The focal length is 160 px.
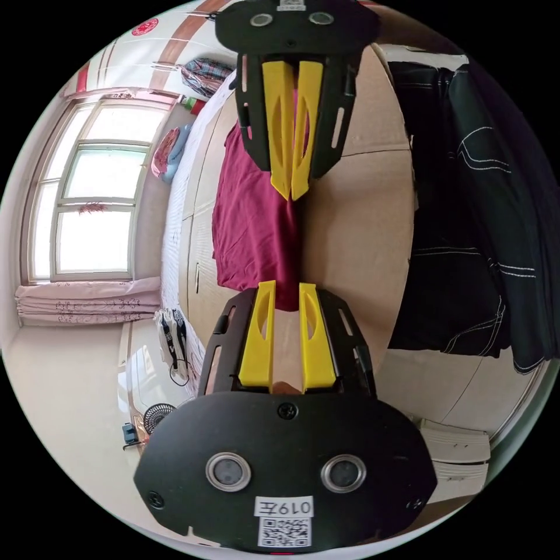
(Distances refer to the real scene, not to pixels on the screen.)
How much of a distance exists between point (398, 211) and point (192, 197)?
1.157 m

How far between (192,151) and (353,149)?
1.965 meters

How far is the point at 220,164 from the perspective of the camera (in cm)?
56.1

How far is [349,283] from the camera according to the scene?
21.9 cm

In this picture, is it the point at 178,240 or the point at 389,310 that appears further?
the point at 178,240

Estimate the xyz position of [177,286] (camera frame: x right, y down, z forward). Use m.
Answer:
(-0.999, 0.012, 1.386)

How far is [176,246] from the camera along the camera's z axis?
4.706 feet

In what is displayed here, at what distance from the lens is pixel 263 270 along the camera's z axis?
0.300m

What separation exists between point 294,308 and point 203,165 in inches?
40.25

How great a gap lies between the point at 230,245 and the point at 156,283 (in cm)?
304.8

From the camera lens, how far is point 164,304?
2.183 metres

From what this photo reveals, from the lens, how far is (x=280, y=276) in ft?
0.899

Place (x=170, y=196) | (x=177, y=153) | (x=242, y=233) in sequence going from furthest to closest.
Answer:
1. (x=170, y=196)
2. (x=177, y=153)
3. (x=242, y=233)

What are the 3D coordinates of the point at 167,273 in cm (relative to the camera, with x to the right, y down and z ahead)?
(-160.2, -16.1, 195.8)

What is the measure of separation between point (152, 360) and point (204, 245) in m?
2.079

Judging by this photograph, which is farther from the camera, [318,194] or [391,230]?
[318,194]

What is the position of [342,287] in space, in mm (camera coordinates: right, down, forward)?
(87, 4, 227)

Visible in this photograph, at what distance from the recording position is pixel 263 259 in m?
0.308

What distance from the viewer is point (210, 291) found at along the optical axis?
615 millimetres

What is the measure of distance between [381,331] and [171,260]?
2126mm

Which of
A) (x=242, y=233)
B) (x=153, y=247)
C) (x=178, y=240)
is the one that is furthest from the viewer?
(x=153, y=247)

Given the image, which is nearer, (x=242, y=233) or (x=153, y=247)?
(x=242, y=233)

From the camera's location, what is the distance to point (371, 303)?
0.648 feet
